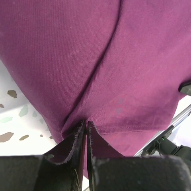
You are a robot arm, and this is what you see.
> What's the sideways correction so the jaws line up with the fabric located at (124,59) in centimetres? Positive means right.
3.1
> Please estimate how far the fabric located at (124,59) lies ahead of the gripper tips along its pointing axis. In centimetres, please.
2.1
